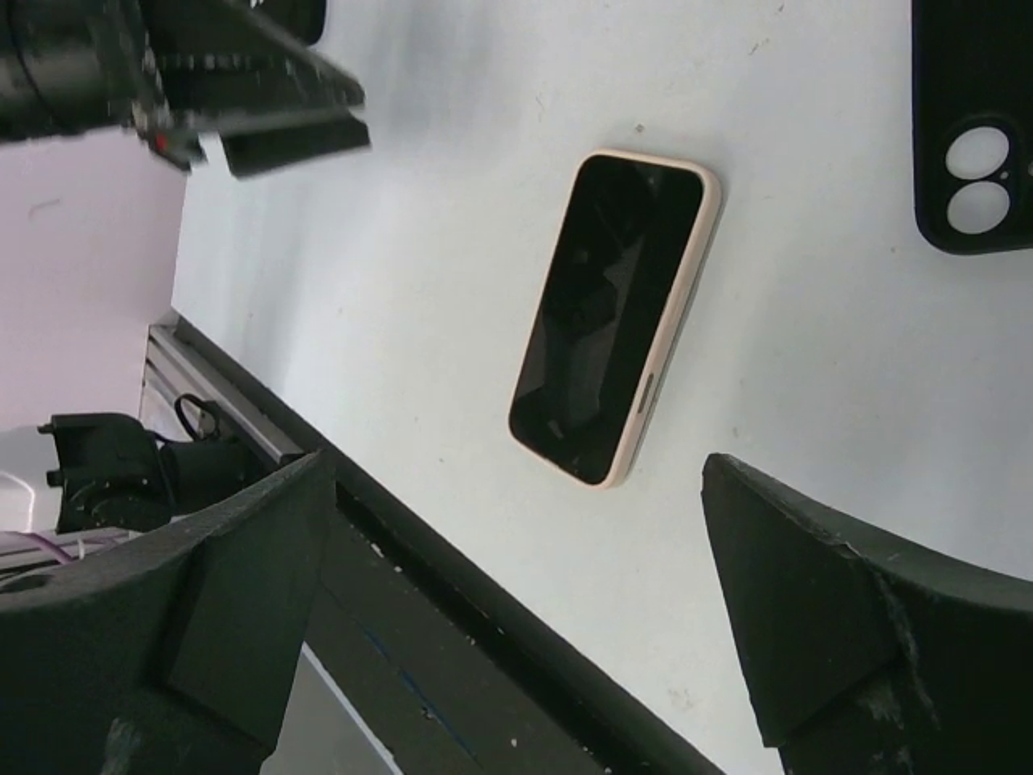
Sanity check: how long is the phone at 639,218 really in cm?
Answer: It's about 14.8cm long.
